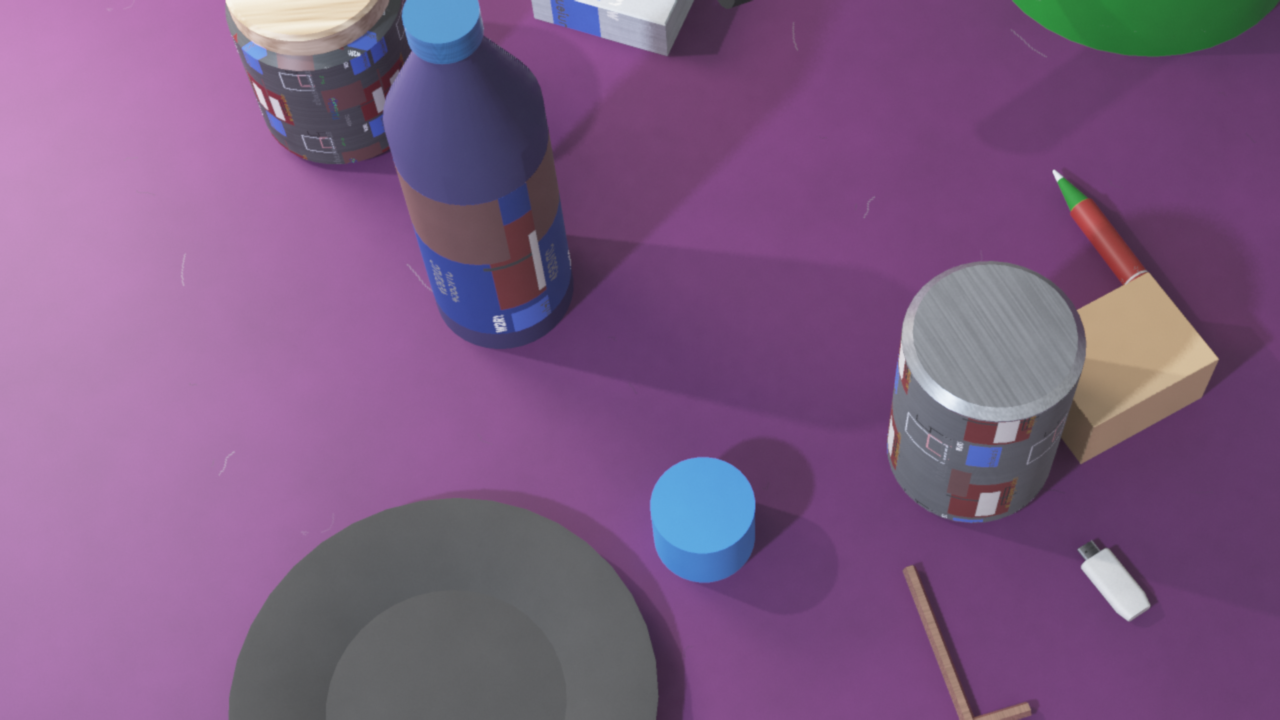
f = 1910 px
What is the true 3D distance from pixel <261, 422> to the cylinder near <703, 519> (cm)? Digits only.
22.0
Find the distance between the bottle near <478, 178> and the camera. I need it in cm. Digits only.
77.9
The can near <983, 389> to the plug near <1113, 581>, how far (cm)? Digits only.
12.8
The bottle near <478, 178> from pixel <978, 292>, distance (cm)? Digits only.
20.9
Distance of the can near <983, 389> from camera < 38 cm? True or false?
False
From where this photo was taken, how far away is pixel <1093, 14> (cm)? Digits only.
94.7
